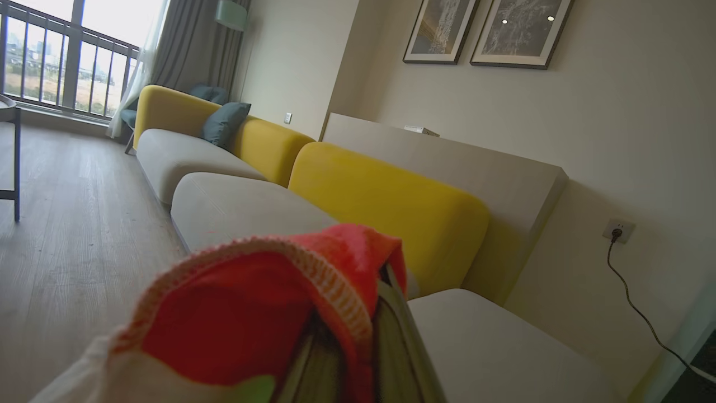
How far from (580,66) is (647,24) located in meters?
0.251

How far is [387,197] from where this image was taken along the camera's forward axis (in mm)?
1085

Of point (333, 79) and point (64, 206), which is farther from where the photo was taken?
point (333, 79)

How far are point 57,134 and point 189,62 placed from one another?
1.287m

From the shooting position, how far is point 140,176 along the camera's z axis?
188.4 cm

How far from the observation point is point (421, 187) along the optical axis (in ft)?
3.278

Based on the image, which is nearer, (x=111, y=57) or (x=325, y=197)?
(x=325, y=197)

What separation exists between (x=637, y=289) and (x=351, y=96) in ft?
5.973

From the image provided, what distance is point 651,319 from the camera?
0.895 metres

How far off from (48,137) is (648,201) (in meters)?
3.626

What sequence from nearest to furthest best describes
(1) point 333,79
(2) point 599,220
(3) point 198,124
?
(2) point 599,220, (1) point 333,79, (3) point 198,124

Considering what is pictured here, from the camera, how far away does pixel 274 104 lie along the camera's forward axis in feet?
7.808

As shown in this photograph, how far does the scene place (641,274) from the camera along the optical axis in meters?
0.925

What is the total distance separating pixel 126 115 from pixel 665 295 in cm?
366.1

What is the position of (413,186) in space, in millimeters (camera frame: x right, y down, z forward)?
(202, -47, 1021)

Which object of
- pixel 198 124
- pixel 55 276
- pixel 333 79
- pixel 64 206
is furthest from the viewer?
pixel 198 124

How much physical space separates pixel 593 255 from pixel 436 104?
42.37 inches

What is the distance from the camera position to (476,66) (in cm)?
150.9

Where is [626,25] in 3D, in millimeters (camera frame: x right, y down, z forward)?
(1066, -692, 1038)

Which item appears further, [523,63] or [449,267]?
[523,63]

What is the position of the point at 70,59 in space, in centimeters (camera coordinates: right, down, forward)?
(-256.1, -125.1, 231.4)

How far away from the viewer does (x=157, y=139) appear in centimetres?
169.4

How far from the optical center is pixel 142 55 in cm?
257.0
